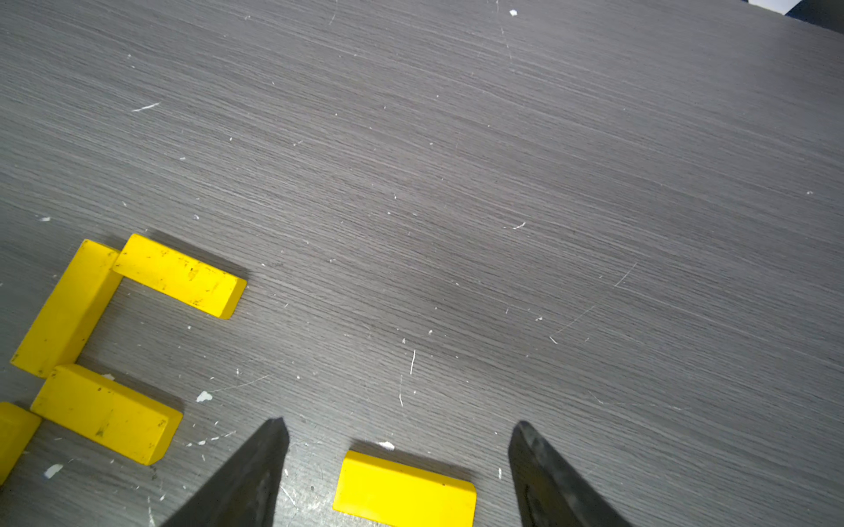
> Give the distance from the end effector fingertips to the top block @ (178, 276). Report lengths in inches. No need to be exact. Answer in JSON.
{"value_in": 9}
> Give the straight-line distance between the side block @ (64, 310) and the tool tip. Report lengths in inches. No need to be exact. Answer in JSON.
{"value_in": 11}
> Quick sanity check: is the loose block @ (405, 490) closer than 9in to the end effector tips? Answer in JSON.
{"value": true}
